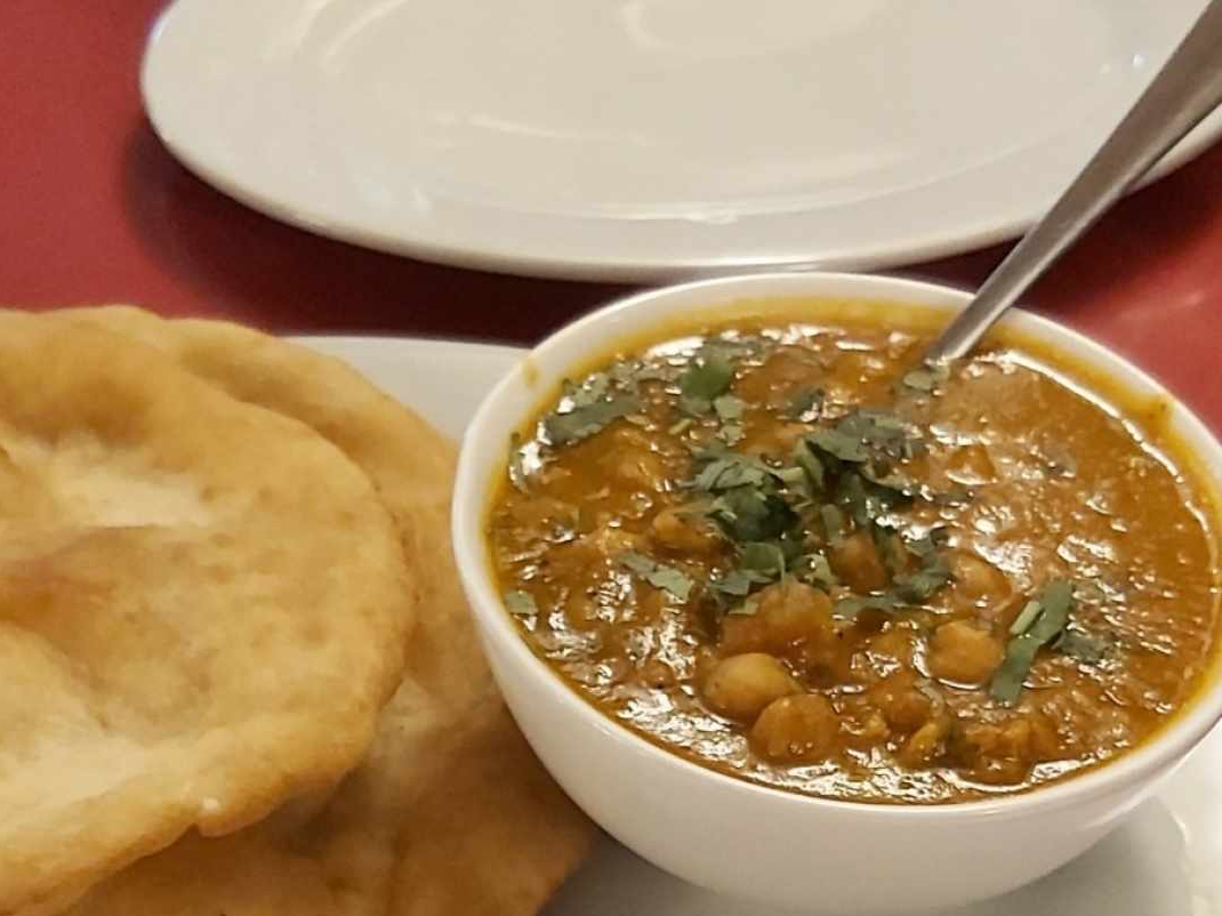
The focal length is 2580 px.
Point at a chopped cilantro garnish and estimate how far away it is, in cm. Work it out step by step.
Location: (1030, 637)
Edge pixels: (996, 699), (1066, 579)
Size in the image = √((1066 - 996)² + (699 - 579)²) = 139 px
Actual size ≈ 2.1 cm
Distance = focal length × actual size / size in the image = 2580 × 2.1 / 139 = 39.0 cm
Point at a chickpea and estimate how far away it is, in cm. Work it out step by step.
Location: (1009, 747)
Edge pixels: (964, 762), (1055, 732)
Size in the image = √((1055 - 964)² + (762 - 732)²) = 96 px
Actual size ≈ 1.4 cm
Distance = focal length × actual size / size in the image = 2580 × 1.4 / 96 = 37.6 cm
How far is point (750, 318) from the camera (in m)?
0.445
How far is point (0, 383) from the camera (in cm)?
44.4
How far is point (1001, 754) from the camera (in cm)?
36.8
